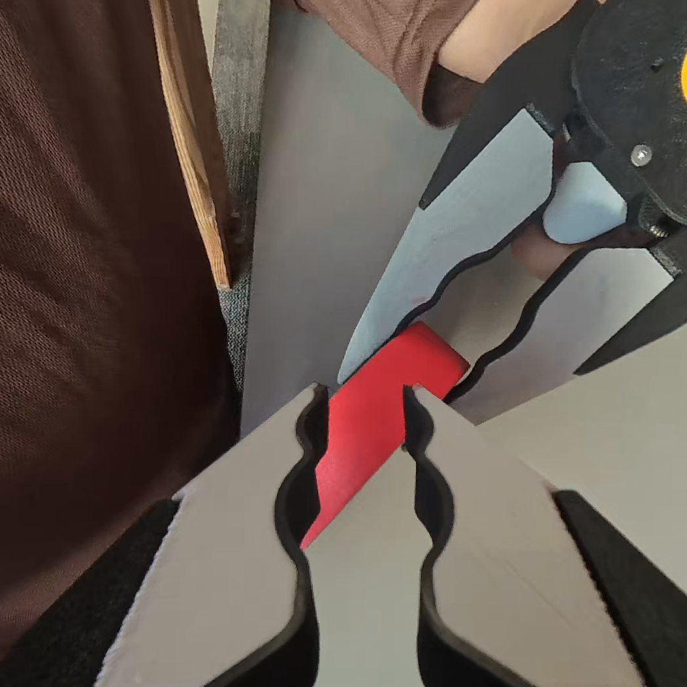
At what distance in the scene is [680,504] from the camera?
258 mm

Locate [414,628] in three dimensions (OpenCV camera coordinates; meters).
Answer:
(0.033, 0.134, 0.221)

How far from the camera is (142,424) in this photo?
0.23 metres

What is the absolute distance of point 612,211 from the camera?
183mm

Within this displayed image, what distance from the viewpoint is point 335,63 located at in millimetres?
327

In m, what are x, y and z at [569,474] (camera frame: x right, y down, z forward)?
(0.116, 0.070, 0.257)

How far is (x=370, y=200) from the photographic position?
0.30 metres

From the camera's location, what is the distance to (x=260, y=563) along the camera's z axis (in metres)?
0.08

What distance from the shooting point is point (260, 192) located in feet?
0.96

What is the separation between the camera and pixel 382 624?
22.1 centimetres

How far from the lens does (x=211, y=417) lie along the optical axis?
28.0 centimetres

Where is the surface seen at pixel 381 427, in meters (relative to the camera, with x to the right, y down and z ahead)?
(0.012, 0.028, 0.158)
